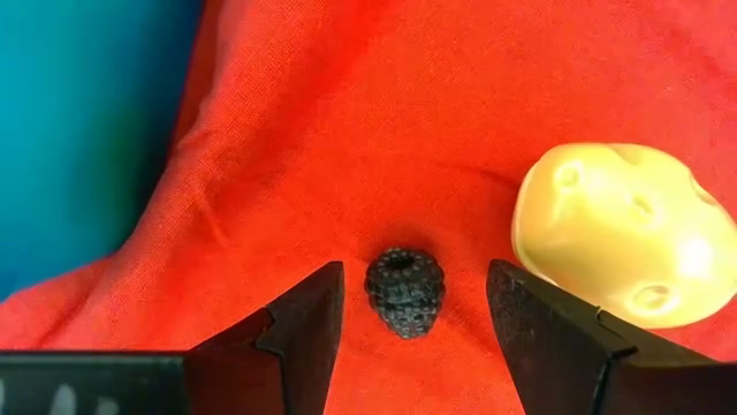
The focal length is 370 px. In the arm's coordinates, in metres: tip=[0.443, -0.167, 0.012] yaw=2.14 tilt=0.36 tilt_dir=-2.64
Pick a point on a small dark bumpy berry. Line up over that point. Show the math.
Small dark bumpy berry: pixel (405, 291)
Going straight down, the gripper lands at: (405, 275)
Offset right in the image ≈ 0.000 m
Offset up in the image ≈ -0.004 m
Image right, in the arm's axes = (cos(yaw), sin(yaw)) = (cos(2.14), sin(2.14)) = (-0.539, 0.842)
Image up, in the arm's axes = (-sin(yaw), cos(yaw)) = (-0.842, -0.539)
Move = offset right × image right + offset up × image up = 0.000 × (-0.539, 0.842) + (-0.004) × (-0.842, -0.539) = (0.003, 0.002) m
Goal = tip + move = (0.443, -0.167) + (0.003, 0.002) = (0.446, -0.165) m
Length of the move = √(0.003² + 0.002²) = 0.004 m
Already lined up (within 0.02 m)? 0.004 < 0.02, so yes
